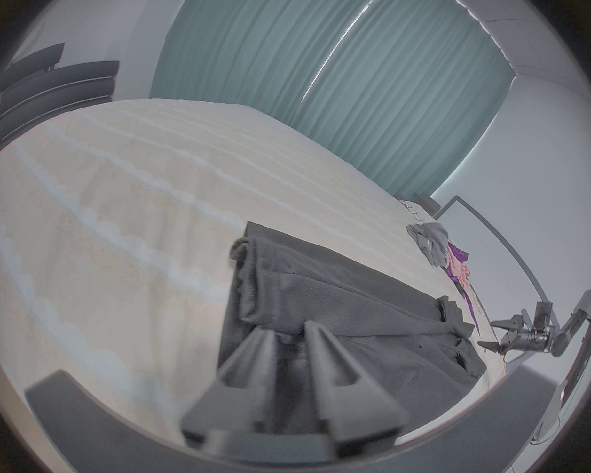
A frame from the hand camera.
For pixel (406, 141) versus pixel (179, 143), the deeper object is pixel (406, 141).
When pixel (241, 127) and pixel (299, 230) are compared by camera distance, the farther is pixel (241, 127).
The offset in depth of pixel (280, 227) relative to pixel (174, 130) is -0.04 metres.
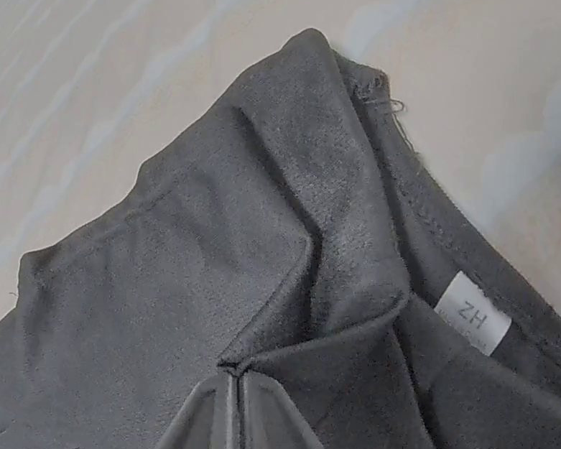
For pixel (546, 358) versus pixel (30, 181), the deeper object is pixel (30, 181).
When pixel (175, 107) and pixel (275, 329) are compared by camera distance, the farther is pixel (175, 107).
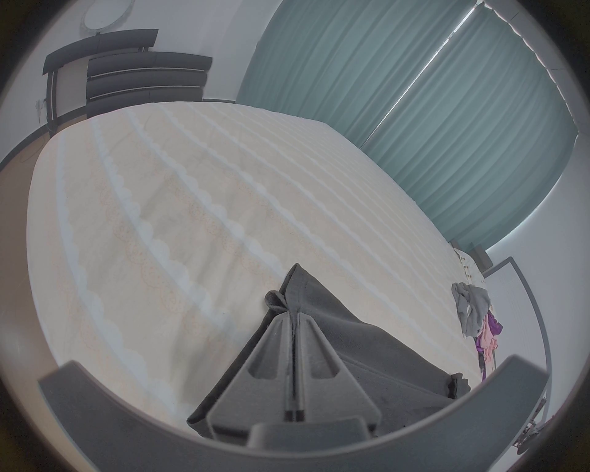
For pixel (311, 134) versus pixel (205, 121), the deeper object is pixel (311, 134).
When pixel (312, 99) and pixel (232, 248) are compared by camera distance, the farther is pixel (312, 99).
